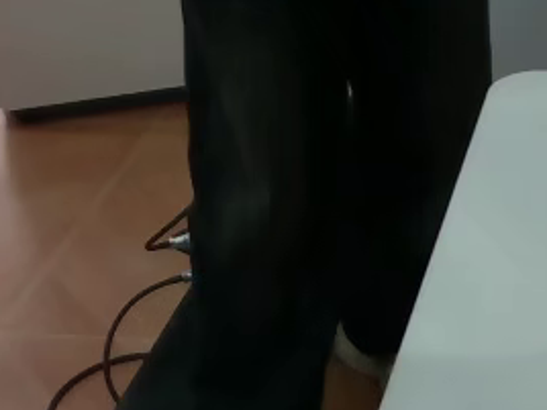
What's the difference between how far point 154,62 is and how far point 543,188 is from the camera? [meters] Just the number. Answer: 1.73
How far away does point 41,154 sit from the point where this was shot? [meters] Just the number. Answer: 2.23
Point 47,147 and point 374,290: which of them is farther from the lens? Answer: point 47,147
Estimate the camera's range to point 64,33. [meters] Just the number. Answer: 2.26
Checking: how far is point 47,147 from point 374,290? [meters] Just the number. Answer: 0.93
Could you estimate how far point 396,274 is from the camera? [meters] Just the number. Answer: 1.47
